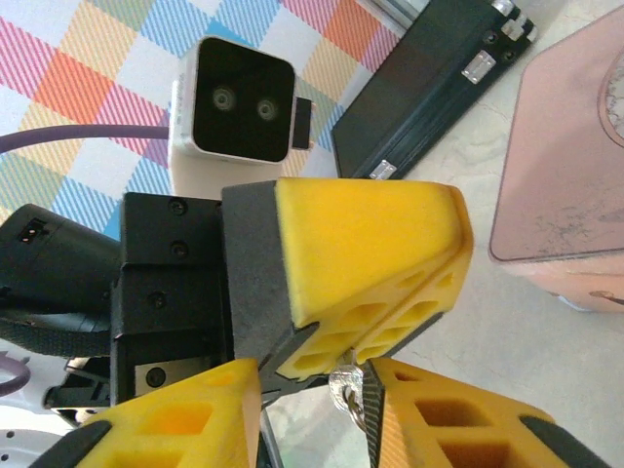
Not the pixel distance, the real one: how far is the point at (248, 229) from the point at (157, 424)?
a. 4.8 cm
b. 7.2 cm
a
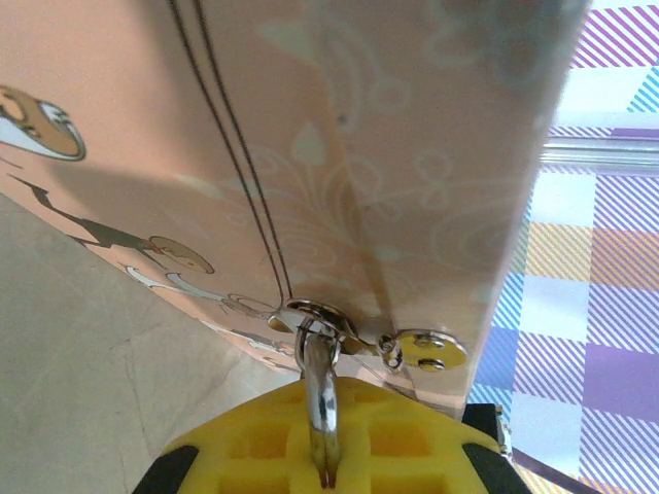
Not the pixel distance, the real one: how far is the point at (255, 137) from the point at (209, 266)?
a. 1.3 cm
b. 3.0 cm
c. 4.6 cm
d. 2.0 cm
c
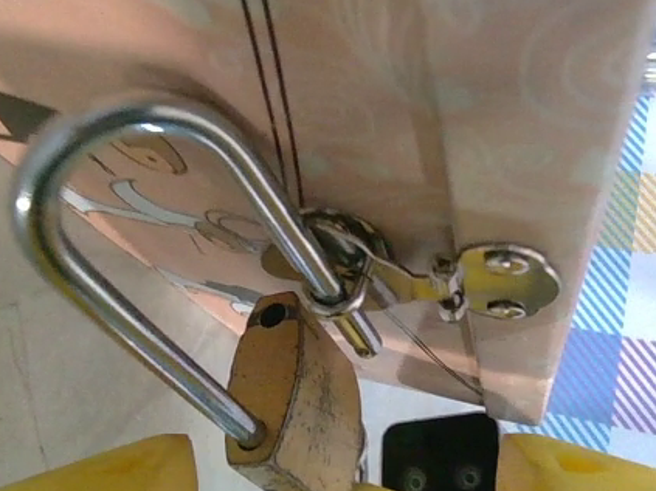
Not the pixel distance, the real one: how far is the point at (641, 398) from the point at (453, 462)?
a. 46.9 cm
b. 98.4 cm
a
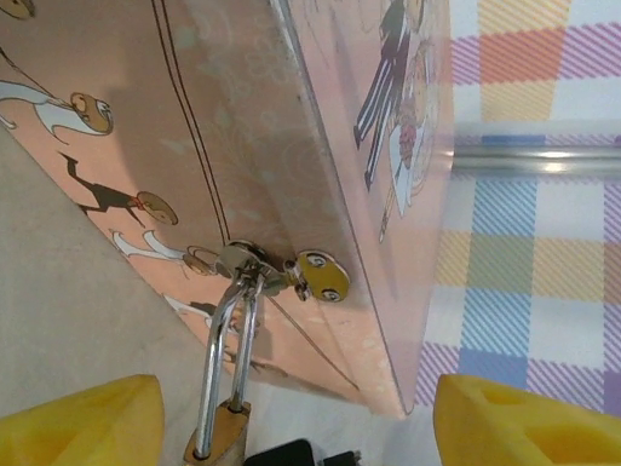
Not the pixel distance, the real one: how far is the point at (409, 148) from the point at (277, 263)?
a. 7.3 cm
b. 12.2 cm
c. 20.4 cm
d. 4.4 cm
a
